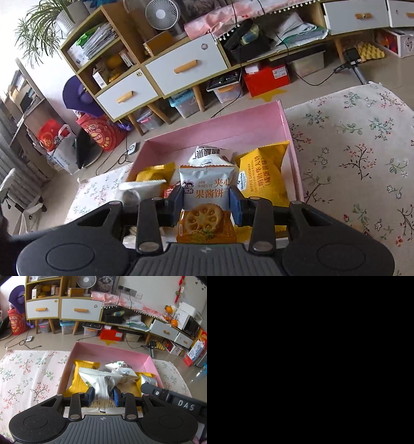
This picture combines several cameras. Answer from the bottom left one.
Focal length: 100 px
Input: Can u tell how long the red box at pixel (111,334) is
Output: 238mm
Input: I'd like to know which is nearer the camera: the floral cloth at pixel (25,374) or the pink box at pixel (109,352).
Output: the floral cloth
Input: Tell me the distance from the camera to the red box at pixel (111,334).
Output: 968mm
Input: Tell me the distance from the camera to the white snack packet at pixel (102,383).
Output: 130mm
